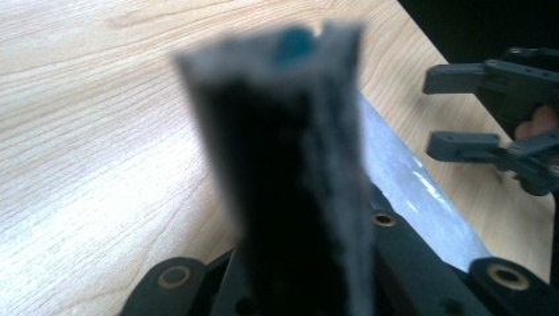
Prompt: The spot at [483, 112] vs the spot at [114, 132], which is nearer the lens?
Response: the spot at [114, 132]

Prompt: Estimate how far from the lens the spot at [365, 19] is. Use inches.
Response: 10.4 inches

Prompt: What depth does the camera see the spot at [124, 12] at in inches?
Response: 6.0 inches

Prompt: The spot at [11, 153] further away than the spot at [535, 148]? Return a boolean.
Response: false

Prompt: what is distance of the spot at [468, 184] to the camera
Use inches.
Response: 9.7 inches

